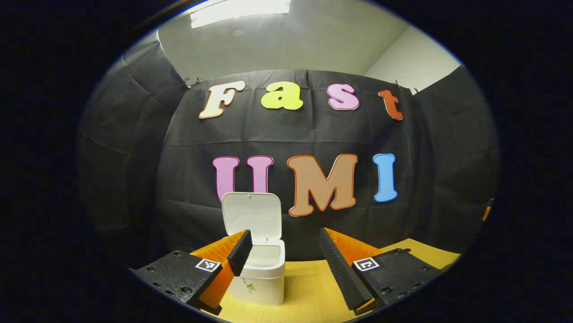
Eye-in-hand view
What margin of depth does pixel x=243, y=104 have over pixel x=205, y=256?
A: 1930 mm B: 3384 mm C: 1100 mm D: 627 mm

D

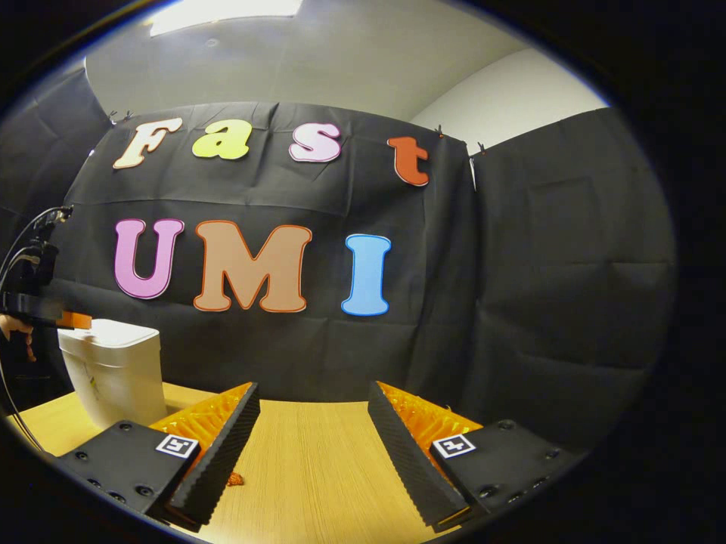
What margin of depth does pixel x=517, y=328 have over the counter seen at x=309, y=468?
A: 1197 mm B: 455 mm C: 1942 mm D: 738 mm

B

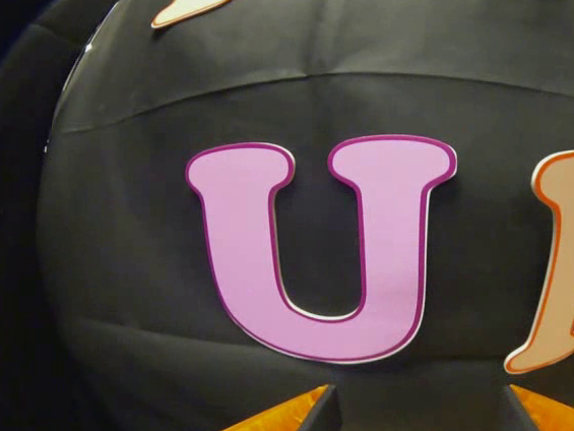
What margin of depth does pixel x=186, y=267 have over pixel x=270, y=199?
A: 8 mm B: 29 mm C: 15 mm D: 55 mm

D

